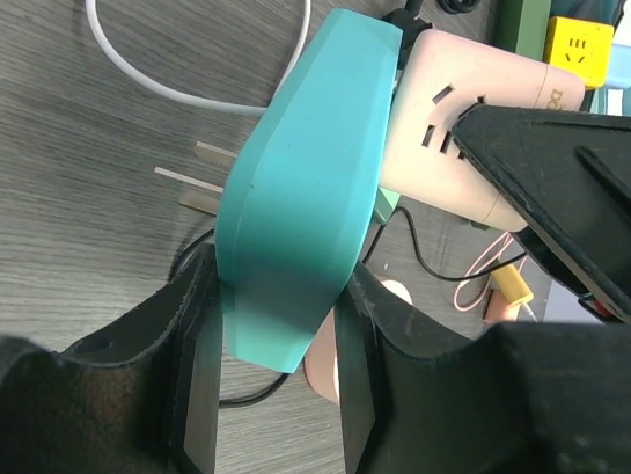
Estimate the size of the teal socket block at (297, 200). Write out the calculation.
Real size ~ 12.7 cm
Endpoints: (248, 360), (356, 14)
Size in pixels = sqrt((356 - 248)**2 + (360 - 14)**2) = 362 px
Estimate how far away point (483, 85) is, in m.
0.151
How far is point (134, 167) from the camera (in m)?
0.217
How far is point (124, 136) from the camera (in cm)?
21.1
